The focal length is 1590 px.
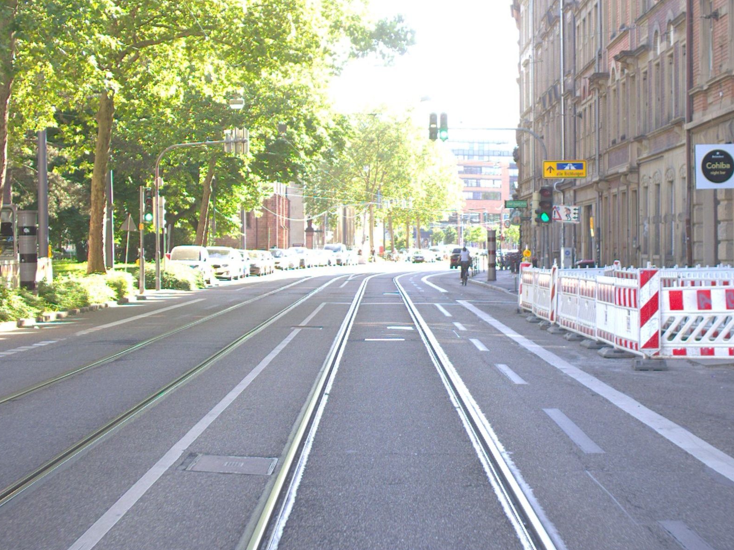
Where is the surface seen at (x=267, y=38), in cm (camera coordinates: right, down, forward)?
(-257, -605, 4089)

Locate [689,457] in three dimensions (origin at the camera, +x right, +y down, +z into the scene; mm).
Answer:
(2285, 1288, 11223)

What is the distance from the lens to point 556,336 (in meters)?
26.5

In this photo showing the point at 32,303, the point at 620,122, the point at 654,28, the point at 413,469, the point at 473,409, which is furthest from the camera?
the point at 620,122

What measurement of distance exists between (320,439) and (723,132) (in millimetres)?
25086

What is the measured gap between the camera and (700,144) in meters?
38.6

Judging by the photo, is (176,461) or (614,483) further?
(176,461)

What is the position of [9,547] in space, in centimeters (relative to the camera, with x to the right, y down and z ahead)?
(-178, 135, 792)

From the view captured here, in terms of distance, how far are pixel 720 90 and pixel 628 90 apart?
1458cm

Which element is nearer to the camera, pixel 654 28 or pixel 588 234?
pixel 654 28

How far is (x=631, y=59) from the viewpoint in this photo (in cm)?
4972

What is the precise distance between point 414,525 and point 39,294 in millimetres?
25406

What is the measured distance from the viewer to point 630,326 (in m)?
22.4

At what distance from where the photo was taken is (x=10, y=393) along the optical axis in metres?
16.1

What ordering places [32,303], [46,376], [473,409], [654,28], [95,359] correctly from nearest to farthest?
[473,409]
[46,376]
[95,359]
[32,303]
[654,28]

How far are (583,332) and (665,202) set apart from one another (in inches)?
710

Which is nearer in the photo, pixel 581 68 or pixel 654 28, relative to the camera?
pixel 654 28

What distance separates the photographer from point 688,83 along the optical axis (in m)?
40.5

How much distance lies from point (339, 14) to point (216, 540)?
1393 inches

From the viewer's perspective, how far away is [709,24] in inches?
1465

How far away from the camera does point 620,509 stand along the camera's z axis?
907cm

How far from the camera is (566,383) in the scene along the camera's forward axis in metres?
17.4

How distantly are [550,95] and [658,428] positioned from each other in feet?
211
